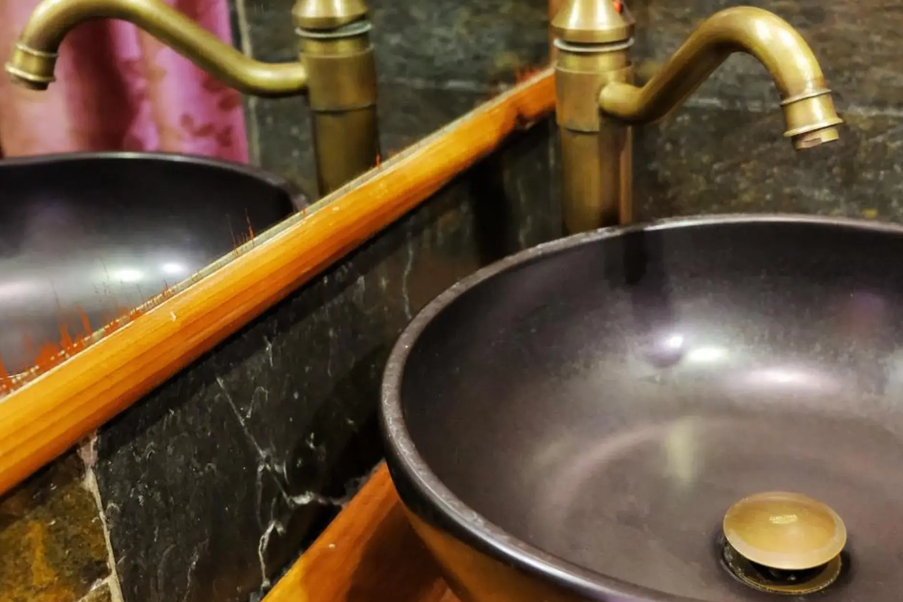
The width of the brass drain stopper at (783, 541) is 61 millimetres.
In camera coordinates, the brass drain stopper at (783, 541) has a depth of 724 millimetres.
